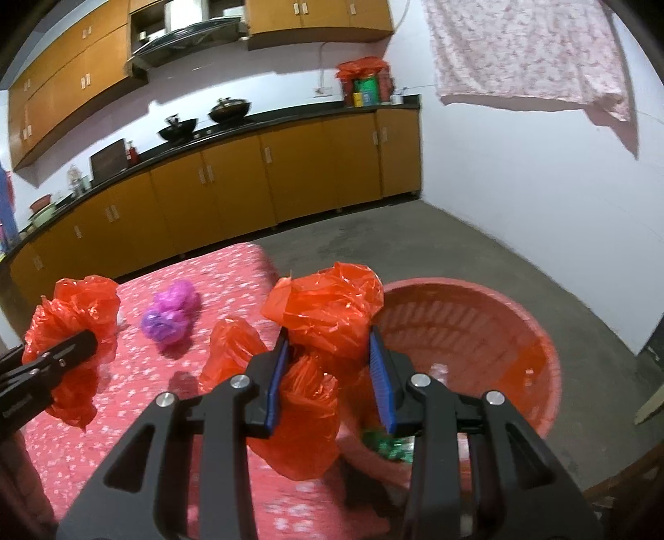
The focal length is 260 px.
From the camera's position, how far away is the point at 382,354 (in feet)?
0.304

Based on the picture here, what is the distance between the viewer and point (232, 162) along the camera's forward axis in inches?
54.61

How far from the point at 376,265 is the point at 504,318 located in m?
0.990

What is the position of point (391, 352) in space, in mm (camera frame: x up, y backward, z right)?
(-31, -93, 24)

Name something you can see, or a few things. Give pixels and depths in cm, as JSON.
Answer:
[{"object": "purple bag", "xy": [170, 318], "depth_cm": 28.1}, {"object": "smaller orange bag", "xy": [328, 316], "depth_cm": 10.3}, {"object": "red basket", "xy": [535, 332], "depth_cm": 22.4}]

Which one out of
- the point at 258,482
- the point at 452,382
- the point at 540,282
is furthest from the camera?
the point at 540,282

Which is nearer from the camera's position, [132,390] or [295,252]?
[132,390]

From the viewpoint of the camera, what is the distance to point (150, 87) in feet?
4.099

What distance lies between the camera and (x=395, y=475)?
5.57 inches

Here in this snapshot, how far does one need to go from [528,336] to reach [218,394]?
0.326 meters

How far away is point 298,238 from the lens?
63.65 inches

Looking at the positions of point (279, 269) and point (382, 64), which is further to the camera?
point (382, 64)

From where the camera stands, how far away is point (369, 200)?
1.809 m

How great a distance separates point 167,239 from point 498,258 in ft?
6.706

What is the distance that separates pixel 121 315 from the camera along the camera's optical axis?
0.358 metres

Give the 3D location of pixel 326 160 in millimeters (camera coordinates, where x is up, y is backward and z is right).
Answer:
(726, -1563, -26)

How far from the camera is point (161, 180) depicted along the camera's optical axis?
50.12 inches

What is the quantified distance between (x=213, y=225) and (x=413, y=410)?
1.727 metres
